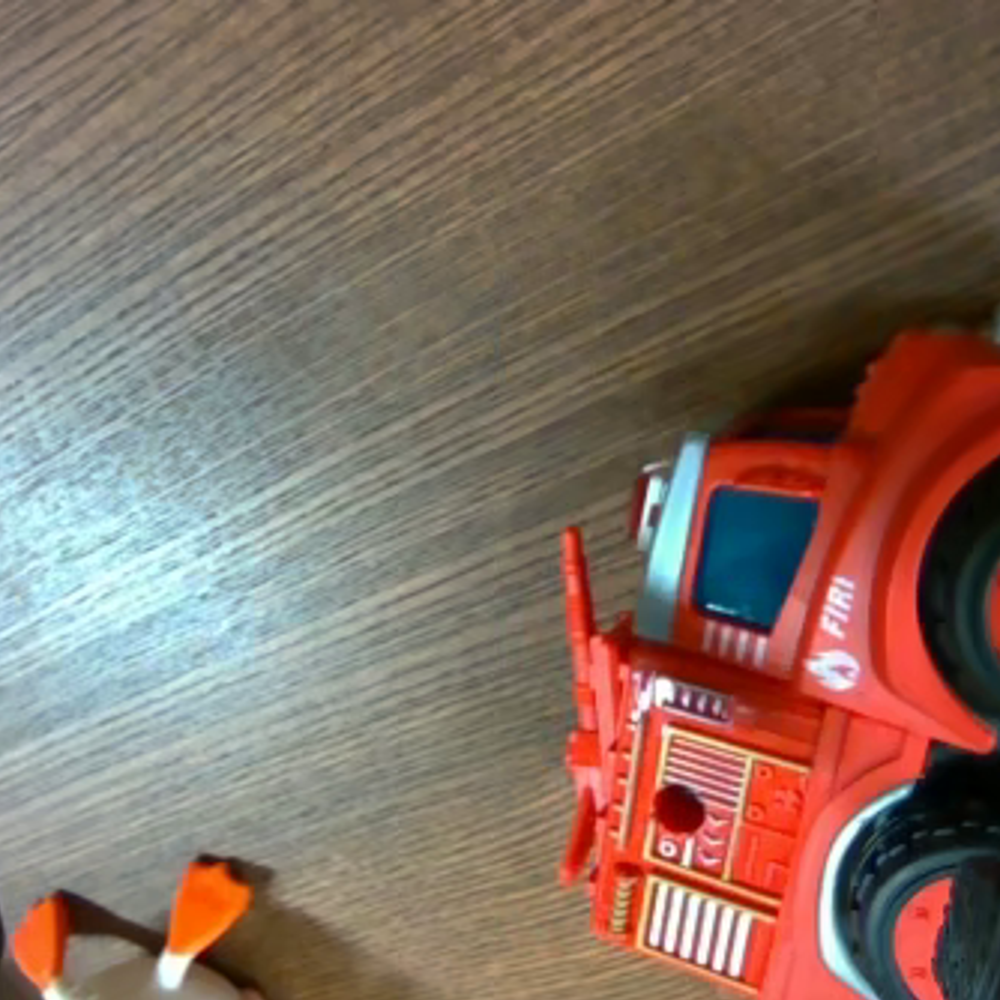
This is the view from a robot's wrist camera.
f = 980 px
If the image were rotated 180 degrees, which side would the red toy fire truck be on, right or left?
=> left
If a spotlight crossed the photo starting at the left edge, would it light the red toy fire truck before or after lighting the centre?
=> after
